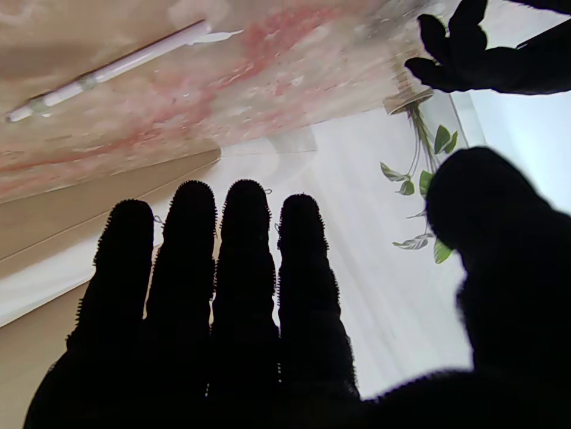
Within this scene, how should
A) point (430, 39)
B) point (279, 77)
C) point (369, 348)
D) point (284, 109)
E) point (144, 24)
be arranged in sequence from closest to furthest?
point (144, 24), point (430, 39), point (279, 77), point (284, 109), point (369, 348)

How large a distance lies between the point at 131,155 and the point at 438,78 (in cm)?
37.6

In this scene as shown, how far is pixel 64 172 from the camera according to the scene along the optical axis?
0.392 m

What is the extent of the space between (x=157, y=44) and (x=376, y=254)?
2.305ft

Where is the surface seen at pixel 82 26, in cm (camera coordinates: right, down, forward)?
(-11.2, -10.4, 16.6)

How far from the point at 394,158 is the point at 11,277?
0.840 metres

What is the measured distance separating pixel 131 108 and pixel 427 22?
268 mm

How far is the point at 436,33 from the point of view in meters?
0.285

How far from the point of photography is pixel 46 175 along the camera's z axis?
1.230 feet

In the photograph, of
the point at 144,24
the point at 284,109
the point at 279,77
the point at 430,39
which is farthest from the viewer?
the point at 284,109

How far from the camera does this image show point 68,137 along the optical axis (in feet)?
0.968

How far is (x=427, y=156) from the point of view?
3.047 ft

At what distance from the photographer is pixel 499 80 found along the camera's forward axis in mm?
268

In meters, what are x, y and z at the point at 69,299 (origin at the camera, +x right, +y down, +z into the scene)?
(-0.306, 0.121, 0.424)

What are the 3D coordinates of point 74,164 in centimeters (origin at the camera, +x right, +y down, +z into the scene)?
(-27.0, -6.4, 38.3)

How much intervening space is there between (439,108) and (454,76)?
754 mm

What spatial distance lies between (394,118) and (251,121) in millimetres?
535

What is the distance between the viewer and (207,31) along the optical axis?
0.706 ft

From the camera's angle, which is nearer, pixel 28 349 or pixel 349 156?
pixel 28 349

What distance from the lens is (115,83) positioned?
0.235 m

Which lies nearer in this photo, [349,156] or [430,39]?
[430,39]

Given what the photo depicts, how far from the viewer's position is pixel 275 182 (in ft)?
2.331

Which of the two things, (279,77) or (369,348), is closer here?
(279,77)
